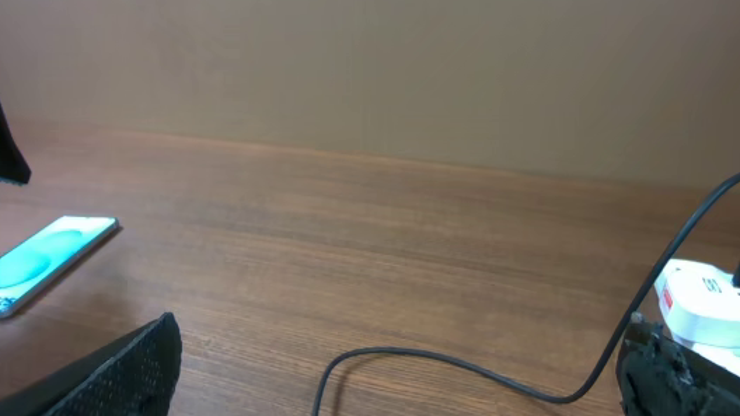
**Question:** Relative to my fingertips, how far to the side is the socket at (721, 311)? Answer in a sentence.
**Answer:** Lining my fingers up with the socket at (721, 311) takes a sideways move of 208 mm right.

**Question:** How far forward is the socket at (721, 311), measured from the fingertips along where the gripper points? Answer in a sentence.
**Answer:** The axial distance from the jaws to the socket at (721, 311) is 160 mm.

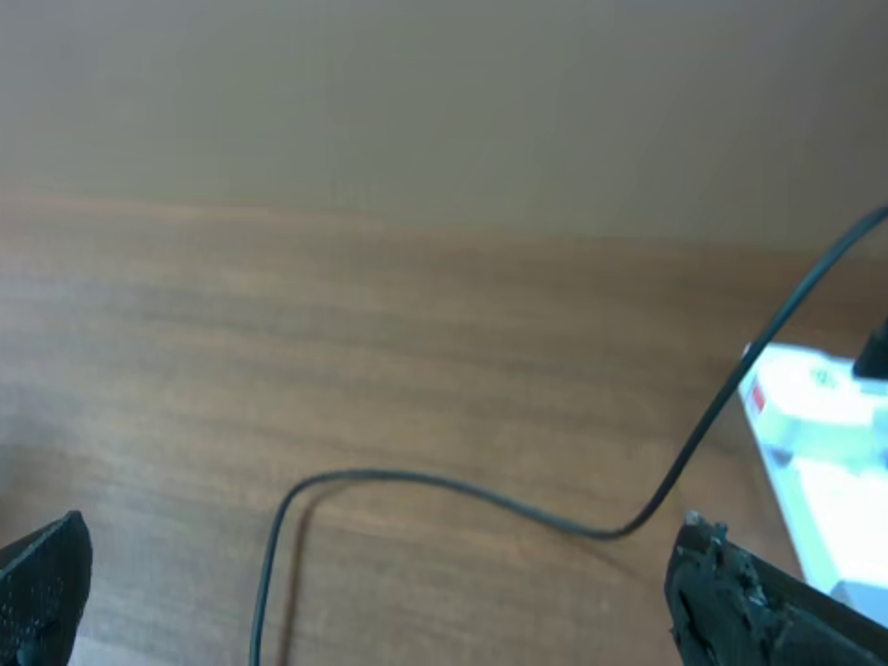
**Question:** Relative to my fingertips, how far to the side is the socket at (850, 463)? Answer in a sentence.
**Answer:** Lining my fingers up with the socket at (850, 463) takes a sideways move of 221 mm right.

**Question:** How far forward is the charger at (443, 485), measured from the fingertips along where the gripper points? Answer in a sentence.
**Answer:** The axial distance from the jaws to the charger at (443, 485) is 179 mm.

